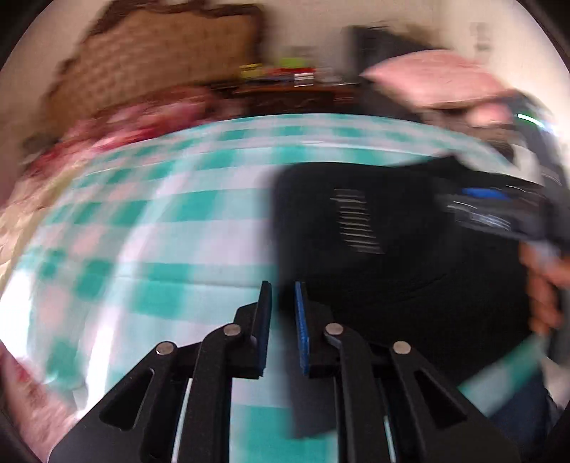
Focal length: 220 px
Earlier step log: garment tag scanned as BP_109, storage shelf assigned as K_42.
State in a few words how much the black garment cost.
Can't tell from the photo
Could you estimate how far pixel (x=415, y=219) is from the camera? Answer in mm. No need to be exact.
161
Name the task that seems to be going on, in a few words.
Folding a garment on a bed
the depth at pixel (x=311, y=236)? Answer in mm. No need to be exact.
162
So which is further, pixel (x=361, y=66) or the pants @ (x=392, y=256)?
pixel (x=361, y=66)
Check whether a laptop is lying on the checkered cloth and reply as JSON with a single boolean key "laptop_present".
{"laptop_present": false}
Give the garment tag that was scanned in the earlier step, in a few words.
BP_109
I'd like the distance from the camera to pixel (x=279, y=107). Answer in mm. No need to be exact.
878
